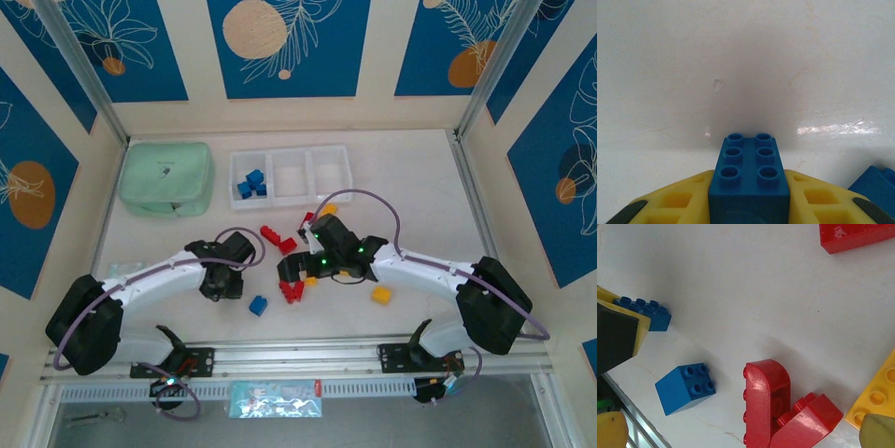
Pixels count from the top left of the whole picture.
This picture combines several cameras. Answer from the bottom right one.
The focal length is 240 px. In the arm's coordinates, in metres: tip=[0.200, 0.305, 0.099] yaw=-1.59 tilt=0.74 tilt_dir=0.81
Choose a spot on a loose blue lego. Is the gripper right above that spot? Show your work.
Loose blue lego: pixel (686, 387)
Going straight down, the gripper lands at: (806, 391)
Offset right in the image ≈ -0.095 m
Offset up in the image ≈ -0.005 m
Image right, in the arm's axes = (cos(yaw), sin(yaw)) = (cos(-1.59), sin(-1.59)) = (-0.019, -1.000)
Image up, in the arm's axes = (-sin(yaw), cos(yaw)) = (1.000, -0.019)
Move = offset right × image right + offset up × image up = -0.095 × (-0.019, -1.000) + (-0.005) × (1.000, -0.019) = (-0.003, 0.095) m
New position = tip + move = (0.200, 0.305) + (-0.003, 0.095) = (0.197, 0.400) m
Length of the move = √((-0.003)² + 0.095²) = 0.095 m
Lined up (within 0.02 m)? 0.095 ≥ 0.02, so no
